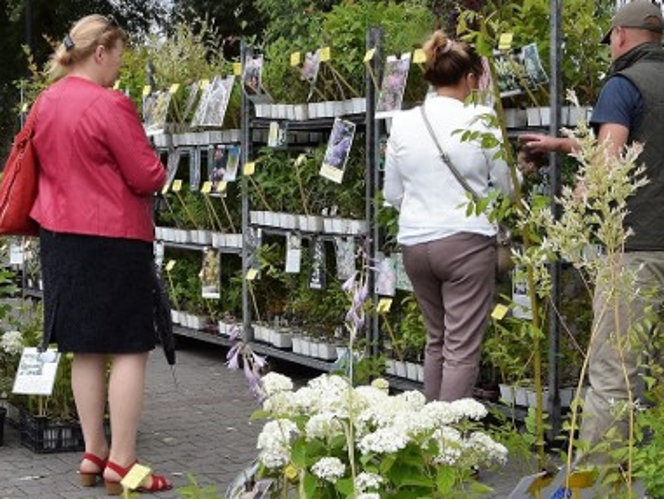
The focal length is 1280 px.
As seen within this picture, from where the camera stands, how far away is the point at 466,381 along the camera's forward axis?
18.7 feet

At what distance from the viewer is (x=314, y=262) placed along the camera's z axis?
8193mm

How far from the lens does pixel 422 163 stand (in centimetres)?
562

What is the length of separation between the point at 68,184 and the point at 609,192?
265 centimetres

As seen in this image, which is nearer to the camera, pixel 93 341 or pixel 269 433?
pixel 269 433

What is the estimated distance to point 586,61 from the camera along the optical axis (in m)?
6.27

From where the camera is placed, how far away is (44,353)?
20.3 feet

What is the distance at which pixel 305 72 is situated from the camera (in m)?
7.73

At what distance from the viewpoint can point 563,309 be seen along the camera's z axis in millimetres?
6500

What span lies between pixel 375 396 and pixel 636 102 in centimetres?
204

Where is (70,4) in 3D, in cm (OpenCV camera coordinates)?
(-506, -474, 2449)

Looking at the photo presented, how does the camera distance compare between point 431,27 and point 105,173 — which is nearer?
point 105,173

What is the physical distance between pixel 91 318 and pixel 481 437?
2.33 m

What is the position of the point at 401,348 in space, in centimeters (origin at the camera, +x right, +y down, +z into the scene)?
(39, 55, 723)

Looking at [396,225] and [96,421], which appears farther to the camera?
[396,225]

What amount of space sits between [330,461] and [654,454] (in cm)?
101

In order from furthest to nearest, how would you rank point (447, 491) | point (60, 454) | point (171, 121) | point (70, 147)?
1. point (171, 121)
2. point (60, 454)
3. point (70, 147)
4. point (447, 491)

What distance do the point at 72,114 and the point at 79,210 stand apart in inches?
16.1

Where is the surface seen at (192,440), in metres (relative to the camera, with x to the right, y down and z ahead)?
(-0.76, 1.04, 6.91)

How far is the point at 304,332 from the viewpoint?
27.5 feet

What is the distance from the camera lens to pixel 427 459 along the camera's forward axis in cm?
360

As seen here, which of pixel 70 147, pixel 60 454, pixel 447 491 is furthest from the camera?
pixel 60 454

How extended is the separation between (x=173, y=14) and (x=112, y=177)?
72.4ft
